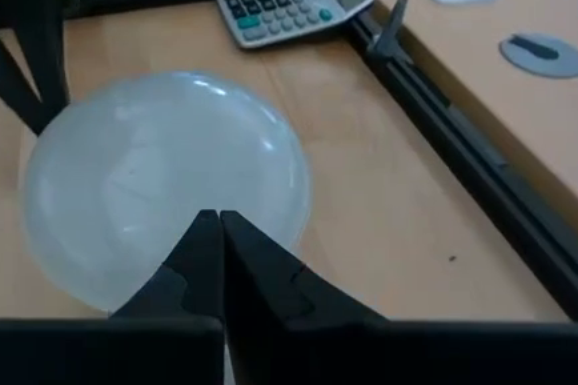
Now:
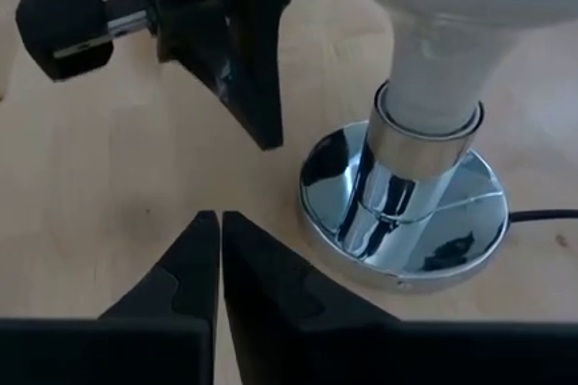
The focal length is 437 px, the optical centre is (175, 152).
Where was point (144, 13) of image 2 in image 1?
moved
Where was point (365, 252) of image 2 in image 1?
out of view
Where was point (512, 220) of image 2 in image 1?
hidden
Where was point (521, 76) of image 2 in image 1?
[332, 212]
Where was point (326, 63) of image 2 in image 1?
hidden
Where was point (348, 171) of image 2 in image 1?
hidden
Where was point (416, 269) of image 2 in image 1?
out of view
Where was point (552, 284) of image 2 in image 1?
out of view
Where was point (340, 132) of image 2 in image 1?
hidden
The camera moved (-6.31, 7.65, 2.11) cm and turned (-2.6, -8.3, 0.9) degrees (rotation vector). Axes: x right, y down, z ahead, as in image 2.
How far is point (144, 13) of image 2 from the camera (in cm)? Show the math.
In image 1: it moved, so can't triangulate
Depth ~ 19.8 cm
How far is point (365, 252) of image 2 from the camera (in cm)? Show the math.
In image 1: out of view, so can't triangulate
Depth ~ 20.6 cm
